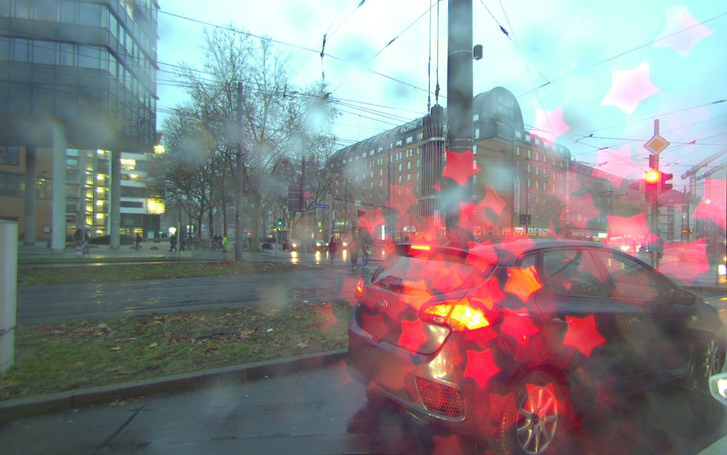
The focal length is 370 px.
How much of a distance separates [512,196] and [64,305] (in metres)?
70.9

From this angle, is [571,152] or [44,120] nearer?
[571,152]

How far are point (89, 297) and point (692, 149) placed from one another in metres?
15.4

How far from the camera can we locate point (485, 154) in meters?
68.2

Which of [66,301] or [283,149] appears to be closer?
[66,301]

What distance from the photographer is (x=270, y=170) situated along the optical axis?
38656 millimetres

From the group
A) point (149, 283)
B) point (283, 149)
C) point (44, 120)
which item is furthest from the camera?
point (283, 149)

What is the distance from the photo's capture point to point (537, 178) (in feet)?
252

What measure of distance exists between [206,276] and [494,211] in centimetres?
6023

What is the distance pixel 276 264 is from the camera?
18305 mm

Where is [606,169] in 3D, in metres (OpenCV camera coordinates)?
(6.91, -1.68, 10.71)

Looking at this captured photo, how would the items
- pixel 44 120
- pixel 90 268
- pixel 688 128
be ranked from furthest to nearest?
pixel 44 120, pixel 90 268, pixel 688 128

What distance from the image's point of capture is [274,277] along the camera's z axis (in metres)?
13.5

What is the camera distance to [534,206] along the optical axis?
7587cm

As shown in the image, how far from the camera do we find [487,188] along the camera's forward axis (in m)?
67.8

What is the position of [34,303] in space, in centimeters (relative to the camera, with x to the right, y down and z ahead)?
(-728, 155, 818)

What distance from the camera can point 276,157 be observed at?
3237cm

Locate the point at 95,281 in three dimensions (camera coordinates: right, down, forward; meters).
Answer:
(-8.83, 1.60, 12.18)

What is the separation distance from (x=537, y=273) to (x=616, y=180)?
9.94 metres

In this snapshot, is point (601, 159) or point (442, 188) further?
point (601, 159)

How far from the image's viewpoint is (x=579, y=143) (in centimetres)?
1109

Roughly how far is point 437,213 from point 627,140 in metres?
7.75

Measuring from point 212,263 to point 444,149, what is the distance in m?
15.1
